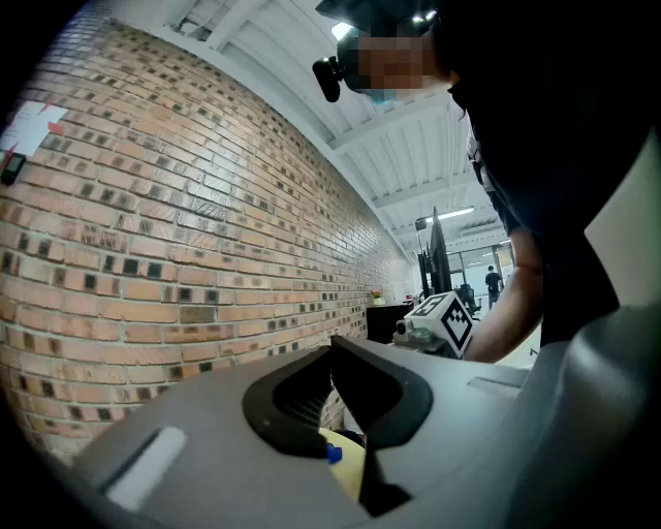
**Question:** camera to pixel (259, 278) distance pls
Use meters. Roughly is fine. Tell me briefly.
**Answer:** From where the picture was taken, pixel (259, 278) is about 0.63 meters away.

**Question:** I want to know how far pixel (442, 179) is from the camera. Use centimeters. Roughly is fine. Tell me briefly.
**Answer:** In this image, the depth of pixel (442, 179) is roughly 208 centimeters.

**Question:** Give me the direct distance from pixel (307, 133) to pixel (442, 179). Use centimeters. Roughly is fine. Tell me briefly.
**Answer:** From pixel (307, 133) to pixel (442, 179) it is 228 centimeters.

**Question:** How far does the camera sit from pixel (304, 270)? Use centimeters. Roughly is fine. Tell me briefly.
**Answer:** Seen from the camera, pixel (304, 270) lies at a depth of 87 centimeters.

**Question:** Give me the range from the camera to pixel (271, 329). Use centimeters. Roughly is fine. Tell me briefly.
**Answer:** From the lens, pixel (271, 329) is about 62 centimeters away.

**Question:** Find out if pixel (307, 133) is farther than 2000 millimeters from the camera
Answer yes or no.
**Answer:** no

